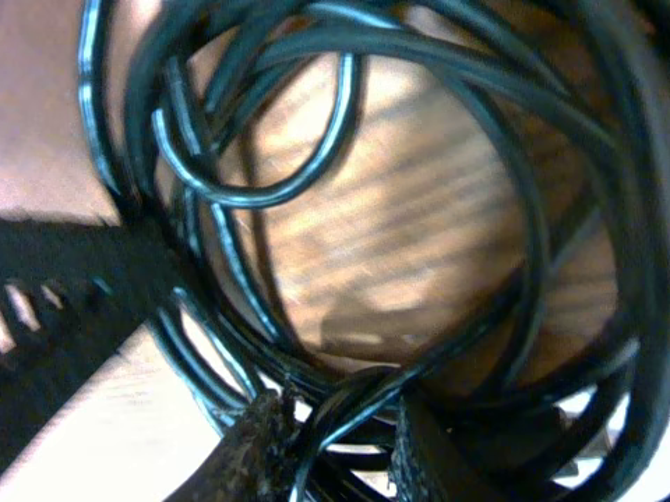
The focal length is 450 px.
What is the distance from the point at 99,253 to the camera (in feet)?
0.287

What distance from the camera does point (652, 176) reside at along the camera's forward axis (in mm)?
60

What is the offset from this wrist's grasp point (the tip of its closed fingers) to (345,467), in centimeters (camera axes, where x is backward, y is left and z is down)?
(-1.9, 0.0, 2.1)

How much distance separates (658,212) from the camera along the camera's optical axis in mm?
61

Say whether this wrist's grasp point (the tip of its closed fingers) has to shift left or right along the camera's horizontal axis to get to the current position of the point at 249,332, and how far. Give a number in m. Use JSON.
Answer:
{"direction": "left", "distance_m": 0.025}

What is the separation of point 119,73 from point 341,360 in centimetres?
8.9

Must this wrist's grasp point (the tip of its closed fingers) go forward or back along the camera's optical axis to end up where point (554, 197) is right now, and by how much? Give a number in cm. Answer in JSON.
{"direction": "back", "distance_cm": 1.8}

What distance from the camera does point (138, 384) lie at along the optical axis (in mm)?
164

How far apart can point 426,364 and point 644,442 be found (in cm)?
4.1

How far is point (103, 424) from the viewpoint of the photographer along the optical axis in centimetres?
19.0

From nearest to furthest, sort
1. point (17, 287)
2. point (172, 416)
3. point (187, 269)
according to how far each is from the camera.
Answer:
point (17, 287) < point (187, 269) < point (172, 416)

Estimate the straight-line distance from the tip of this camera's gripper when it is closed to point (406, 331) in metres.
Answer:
0.022

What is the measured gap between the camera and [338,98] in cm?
8.7

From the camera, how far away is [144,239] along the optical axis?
0.098 m

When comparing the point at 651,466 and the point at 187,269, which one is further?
the point at 187,269

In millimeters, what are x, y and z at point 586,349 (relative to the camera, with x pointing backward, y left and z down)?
(-82, -47, 18)

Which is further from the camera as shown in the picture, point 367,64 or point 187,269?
point 187,269

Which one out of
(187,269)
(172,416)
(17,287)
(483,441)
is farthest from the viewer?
(172,416)

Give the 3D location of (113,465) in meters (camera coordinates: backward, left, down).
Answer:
(-0.201, 0.097, 0.094)

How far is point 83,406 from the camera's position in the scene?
0.193 metres

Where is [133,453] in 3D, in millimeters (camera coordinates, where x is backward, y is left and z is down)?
(-188, 83, 83)

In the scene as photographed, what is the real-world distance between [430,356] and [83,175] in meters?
0.110

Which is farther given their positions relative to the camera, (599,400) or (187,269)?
(187,269)

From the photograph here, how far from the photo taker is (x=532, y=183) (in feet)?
0.249

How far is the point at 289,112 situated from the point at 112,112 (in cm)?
5.2

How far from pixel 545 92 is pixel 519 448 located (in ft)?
0.227

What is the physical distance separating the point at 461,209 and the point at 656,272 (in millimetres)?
33
